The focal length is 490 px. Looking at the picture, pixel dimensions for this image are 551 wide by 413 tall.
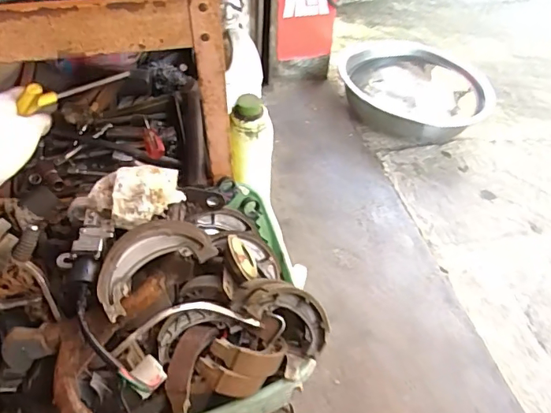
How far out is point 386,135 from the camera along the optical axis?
1.106 meters

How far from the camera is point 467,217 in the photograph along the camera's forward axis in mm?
969

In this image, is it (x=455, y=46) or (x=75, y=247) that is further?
(x=455, y=46)

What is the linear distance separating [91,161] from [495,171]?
0.836 m

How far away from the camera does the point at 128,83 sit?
92.4 centimetres

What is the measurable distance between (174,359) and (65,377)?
0.373ft

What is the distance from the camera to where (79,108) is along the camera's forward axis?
73.6cm

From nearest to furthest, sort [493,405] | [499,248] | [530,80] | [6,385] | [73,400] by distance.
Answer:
[73,400] < [6,385] < [493,405] < [499,248] < [530,80]

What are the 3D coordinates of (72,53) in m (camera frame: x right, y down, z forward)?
(-0.232, -0.174, 0.558)

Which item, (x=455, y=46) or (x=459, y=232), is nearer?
(x=459, y=232)

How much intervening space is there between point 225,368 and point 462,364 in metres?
0.411

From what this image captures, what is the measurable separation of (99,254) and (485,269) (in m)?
0.674

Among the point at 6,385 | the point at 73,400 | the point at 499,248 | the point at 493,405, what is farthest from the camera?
the point at 499,248

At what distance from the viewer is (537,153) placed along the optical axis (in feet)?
3.832

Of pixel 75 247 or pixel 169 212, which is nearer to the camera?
pixel 75 247

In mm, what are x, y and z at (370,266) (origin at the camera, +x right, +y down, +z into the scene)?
(168, 106, 866)

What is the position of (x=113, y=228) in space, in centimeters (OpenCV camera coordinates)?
(-17.4, 2.4, 52.8)

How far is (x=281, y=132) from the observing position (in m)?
1.095

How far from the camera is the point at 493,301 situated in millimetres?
836

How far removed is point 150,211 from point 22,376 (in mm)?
222

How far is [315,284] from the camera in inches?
32.74

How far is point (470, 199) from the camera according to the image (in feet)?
3.303

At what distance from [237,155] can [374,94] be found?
0.560 meters
